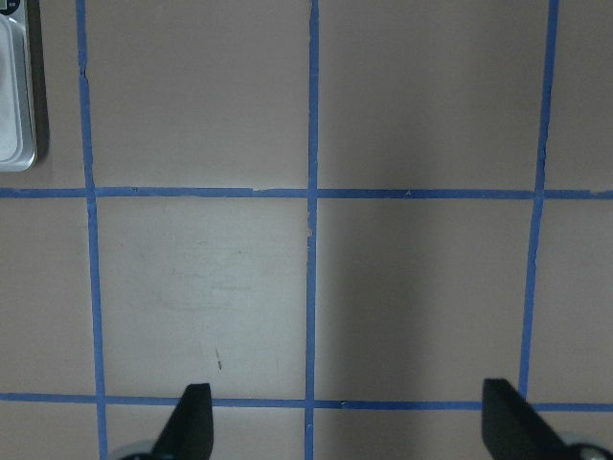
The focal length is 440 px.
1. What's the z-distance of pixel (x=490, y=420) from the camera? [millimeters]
I'd estimate 138 mm.
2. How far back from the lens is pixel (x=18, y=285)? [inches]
Pixel (x=18, y=285) sits about 19.6 in away.
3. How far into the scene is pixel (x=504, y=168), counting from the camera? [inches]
Close to 18.4 in.
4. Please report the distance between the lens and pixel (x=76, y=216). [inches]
Looks like 19.1 in.
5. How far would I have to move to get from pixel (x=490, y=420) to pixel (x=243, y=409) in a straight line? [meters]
Close to 0.421 m.
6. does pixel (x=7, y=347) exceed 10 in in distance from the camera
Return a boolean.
True
